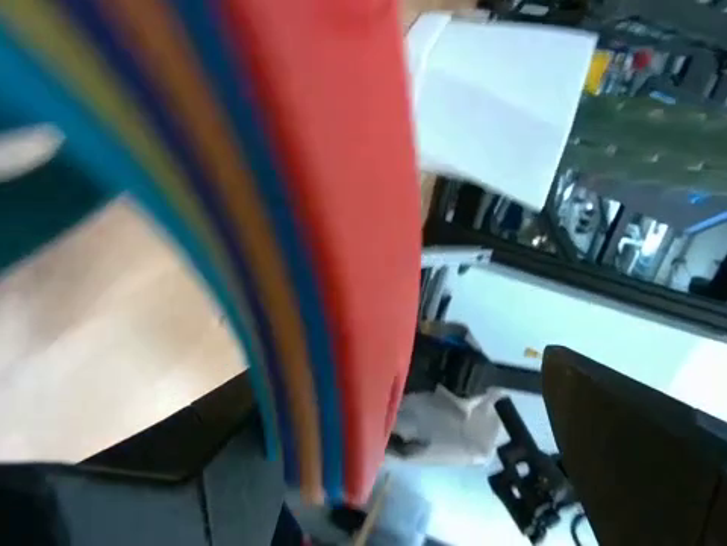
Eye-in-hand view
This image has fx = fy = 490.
For this image, is the surface at (164,287) less than 9 centimetres away from the camera? Write 1 for yes and 0 for no.
0

Can you tell how far the surface at (138,229) is from the camera? (Unit: cm) Leave out the unit.
19

What's the z-distance of the surface at (137,311) from the camera? (Unit: cm) Leave out the unit.
21

Which is farther from the spot the photo was taken from, the surface at (267,408) or the surface at (461,93)?
surface at (461,93)

Guess how far the surface at (234,457) is from the lens. (Unit: cm) Leave out the unit.
7

How far apart are the surface at (138,229) and the surface at (267,408) in real space, point to point? (Unit: cm) Leave out the unit.
14

If I'm looking through this camera, how far away is the surface at (491,132)? (Unit: cm) Leave out the unit.
37

